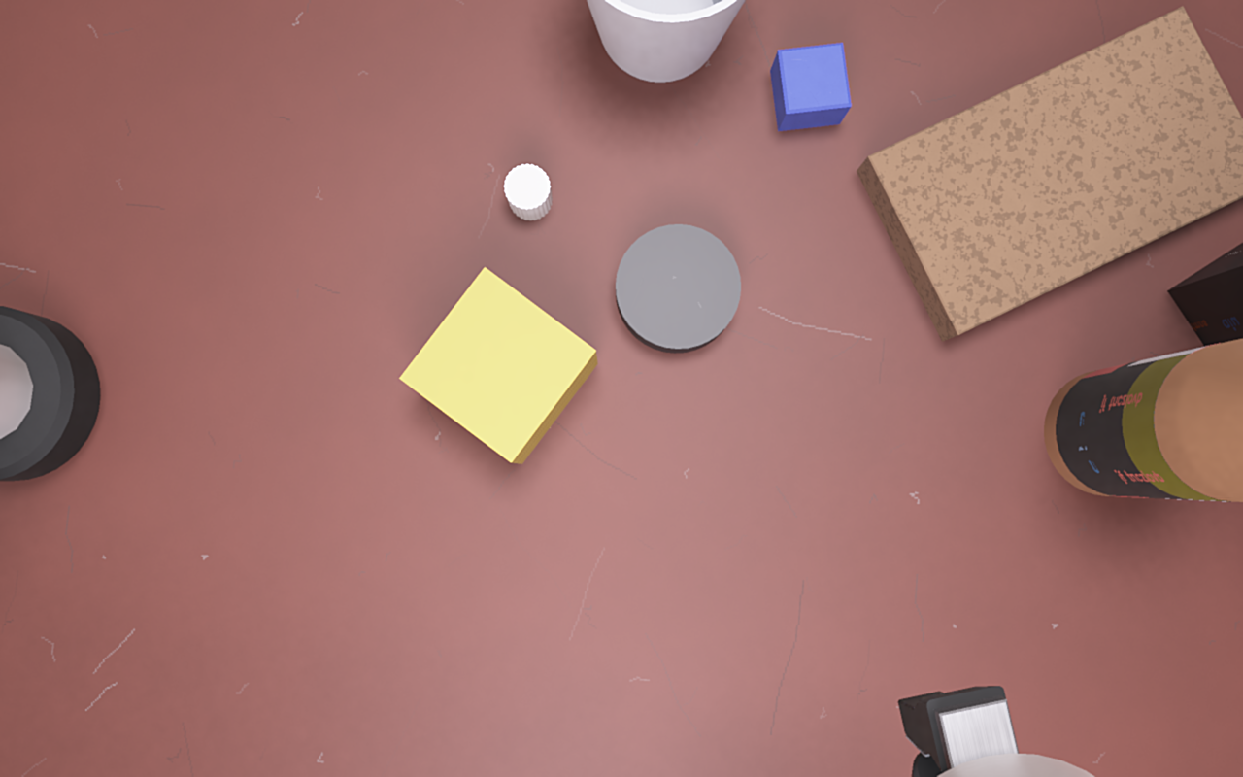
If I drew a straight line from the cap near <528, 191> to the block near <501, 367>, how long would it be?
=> approx. 91 millimeters
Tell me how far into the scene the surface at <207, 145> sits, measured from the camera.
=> approx. 562 millimeters
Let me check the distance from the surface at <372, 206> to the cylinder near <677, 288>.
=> approx. 152 millimeters
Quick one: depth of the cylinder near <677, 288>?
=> approx. 537 millimeters
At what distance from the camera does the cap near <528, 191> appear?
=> approx. 536 millimeters
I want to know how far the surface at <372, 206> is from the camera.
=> approx. 560 millimeters
